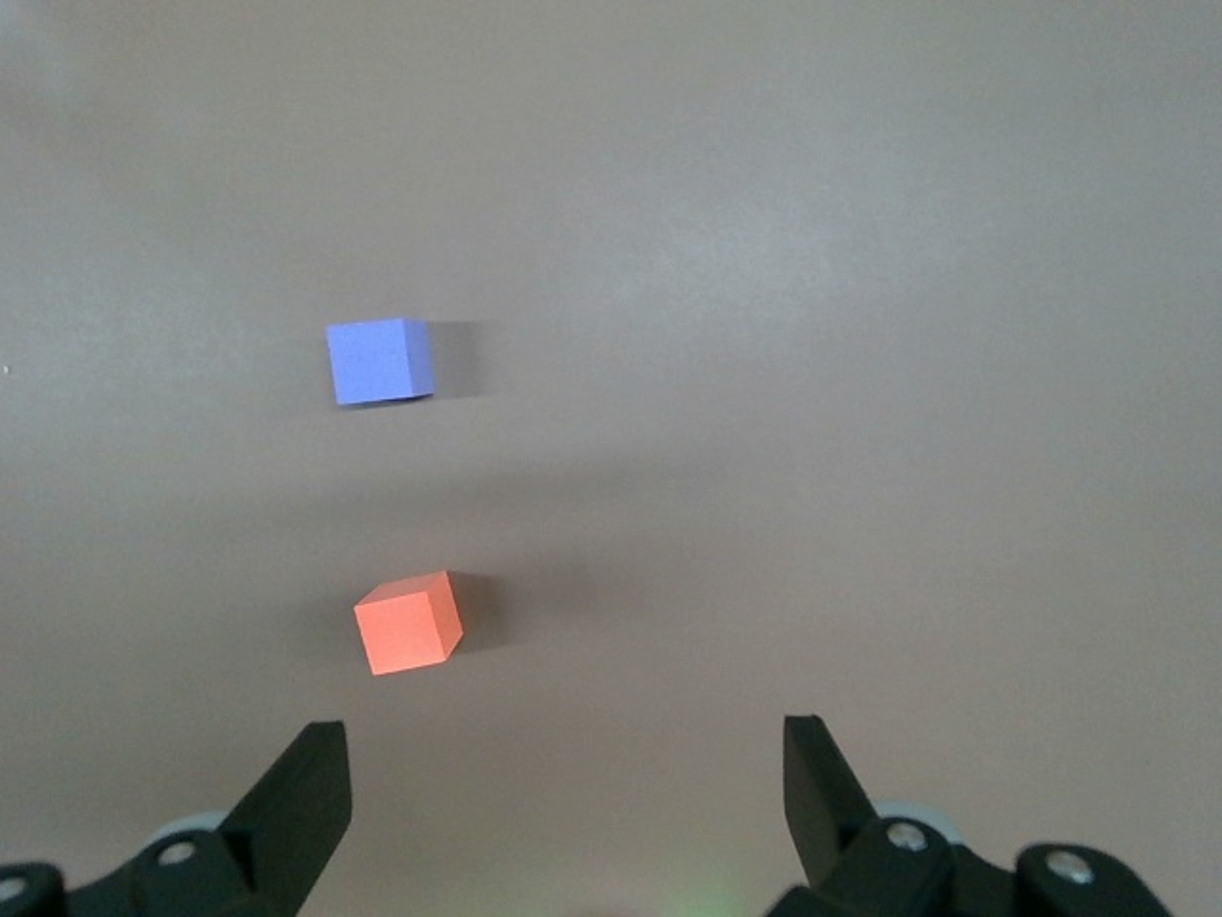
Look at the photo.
<question>Scanning the photo bottom row first and moving up, which gets encountered earlier, the blue block @ column 379, row 358 or the orange block @ column 409, row 621?</question>
<answer>The orange block.</answer>
<question>If the gripper is at the image centre, which way, left or right, must it move in the image to reach the orange block @ column 409, row 621?</question>
<answer>Left.</answer>
